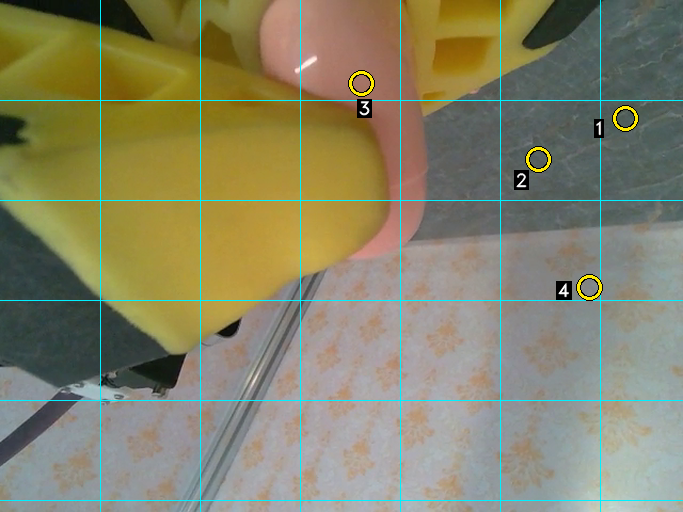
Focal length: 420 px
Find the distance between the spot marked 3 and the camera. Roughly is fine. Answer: The spot marked 3 sits about 5 centimetres away.
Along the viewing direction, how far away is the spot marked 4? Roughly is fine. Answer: It's roughly 48 centimetres from the lens.
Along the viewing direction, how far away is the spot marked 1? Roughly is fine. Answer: It's 37 centimetres away.
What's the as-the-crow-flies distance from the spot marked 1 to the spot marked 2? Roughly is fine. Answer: Around 9 centimetres, point to point.
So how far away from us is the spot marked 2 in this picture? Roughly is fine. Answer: I'd say 45 centimetres.
